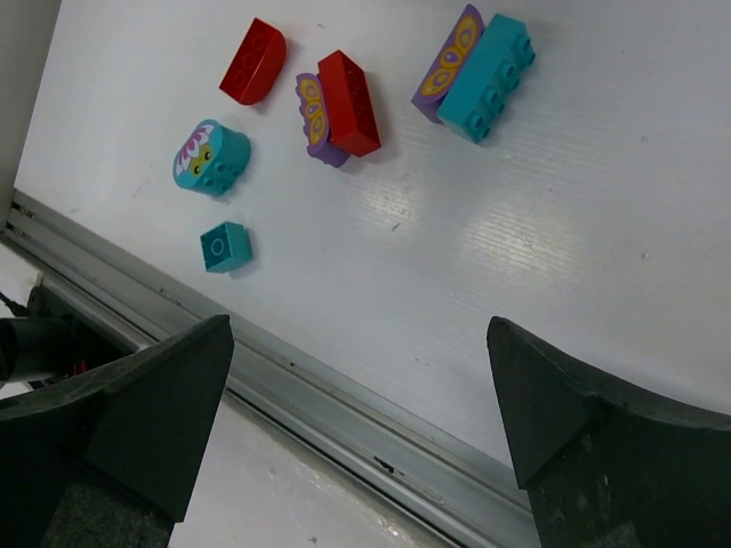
To grab the lego at (257, 63), should the operator jog the gripper to the right or left, as seen in the camera image? Format: JSON
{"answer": "left"}
If someone behind the camera can't find the lego at (257, 63), should I say check to the left or right of the small teal brick at (504, 54)? Format: JSON
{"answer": "left"}
If this image had been mistakenly mirrored left-to-right, on which side of the small teal brick at (504, 54) would the purple brick at (313, 109) appear, left or right? Format: JSON
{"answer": "right"}
